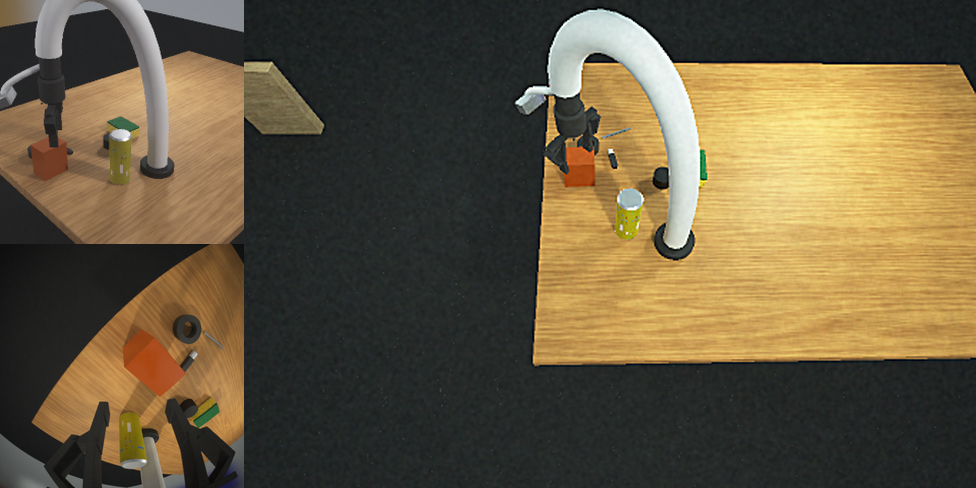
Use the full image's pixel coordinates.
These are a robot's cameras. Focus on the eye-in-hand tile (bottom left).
depth separation the spot at (x=121, y=363) to the spot at (x=49, y=302) (inches) = 25.0
the sponge at pixel (x=205, y=412) or the plug at pixel (x=188, y=361) farther away = sponge
camera depth of the box at pixel (x=151, y=363) (inches) = 5.7
depth diff the spot at (x=9, y=415) - the can at pixel (x=131, y=441) (inches) = 51.5
Euclidean distance the spot at (x=27, y=423) to the spot at (x=49, y=302) (inches) = 79.7
deeper of the spot at (x=145, y=430) and the cap at pixel (x=189, y=407) = spot at (x=145, y=430)
